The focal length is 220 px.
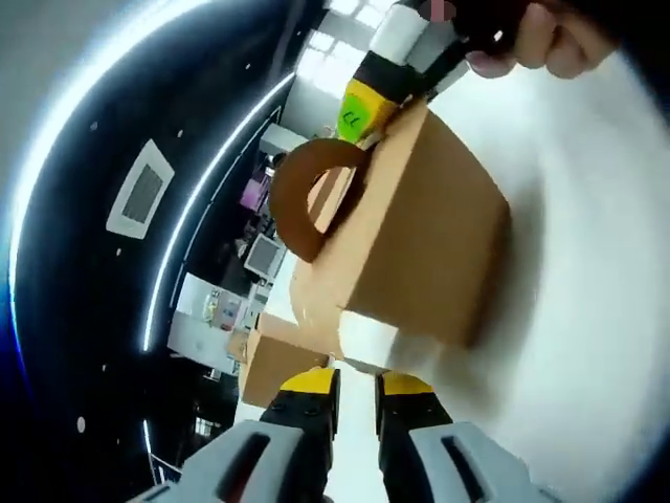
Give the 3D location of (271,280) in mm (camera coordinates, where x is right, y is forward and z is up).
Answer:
(-948, 2500, -132)

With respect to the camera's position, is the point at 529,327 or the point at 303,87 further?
the point at 303,87

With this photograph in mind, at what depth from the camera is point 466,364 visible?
0.336 ft

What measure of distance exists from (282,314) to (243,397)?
0.363 metres

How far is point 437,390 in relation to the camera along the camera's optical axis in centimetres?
11.0

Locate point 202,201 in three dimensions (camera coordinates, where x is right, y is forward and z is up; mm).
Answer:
(-3209, 3811, 1449)

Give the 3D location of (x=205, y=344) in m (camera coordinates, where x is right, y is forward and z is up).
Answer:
(-3.329, 4.037, -1.707)

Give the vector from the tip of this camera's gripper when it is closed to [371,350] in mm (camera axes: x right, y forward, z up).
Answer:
(19, 58, -20)

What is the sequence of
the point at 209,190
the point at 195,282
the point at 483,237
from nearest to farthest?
1. the point at 483,237
2. the point at 195,282
3. the point at 209,190

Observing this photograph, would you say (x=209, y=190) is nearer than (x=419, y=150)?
No

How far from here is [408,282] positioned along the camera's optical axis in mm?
81

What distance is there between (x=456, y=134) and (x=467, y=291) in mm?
190

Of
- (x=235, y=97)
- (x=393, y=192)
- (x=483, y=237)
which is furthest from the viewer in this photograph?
(x=235, y=97)

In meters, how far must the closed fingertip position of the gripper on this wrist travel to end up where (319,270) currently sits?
0.056

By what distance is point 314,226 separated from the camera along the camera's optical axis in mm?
111

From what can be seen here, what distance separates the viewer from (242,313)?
352.9 centimetres

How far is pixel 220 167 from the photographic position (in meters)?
3.816

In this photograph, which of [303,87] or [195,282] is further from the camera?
[303,87]

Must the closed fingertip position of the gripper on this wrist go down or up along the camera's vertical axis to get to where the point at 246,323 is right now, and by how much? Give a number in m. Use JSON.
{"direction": "down", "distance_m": 0.717}

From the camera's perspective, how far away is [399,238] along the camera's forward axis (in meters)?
0.076

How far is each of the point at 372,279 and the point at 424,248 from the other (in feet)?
0.085

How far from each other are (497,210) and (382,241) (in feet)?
0.283

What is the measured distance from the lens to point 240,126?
3.144 meters

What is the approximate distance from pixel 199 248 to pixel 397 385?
555.7cm

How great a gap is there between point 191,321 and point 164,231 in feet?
8.072

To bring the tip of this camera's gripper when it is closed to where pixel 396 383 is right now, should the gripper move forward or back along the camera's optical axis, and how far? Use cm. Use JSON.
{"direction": "back", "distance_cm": 3.2}

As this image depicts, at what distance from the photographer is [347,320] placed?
0.243m
